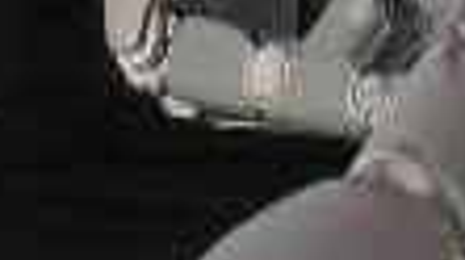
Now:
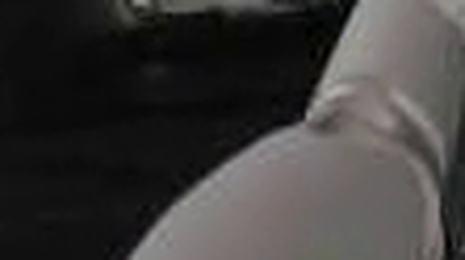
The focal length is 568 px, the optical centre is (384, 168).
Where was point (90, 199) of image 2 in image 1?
[143, 245]
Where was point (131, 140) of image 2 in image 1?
[190, 189]
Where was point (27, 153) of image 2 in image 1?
[84, 189]
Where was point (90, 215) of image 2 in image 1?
out of view
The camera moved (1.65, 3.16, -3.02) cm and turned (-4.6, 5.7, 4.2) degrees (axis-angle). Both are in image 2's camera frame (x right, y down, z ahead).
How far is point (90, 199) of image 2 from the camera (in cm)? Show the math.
In image 1: (143, 245)
Lens distortion: too large to triangulate
Estimated depth ≈ 118.8 cm
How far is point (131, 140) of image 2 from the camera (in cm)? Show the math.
In image 1: (190, 189)
Lens distortion: too large to triangulate
Estimated depth ≈ 135.8 cm
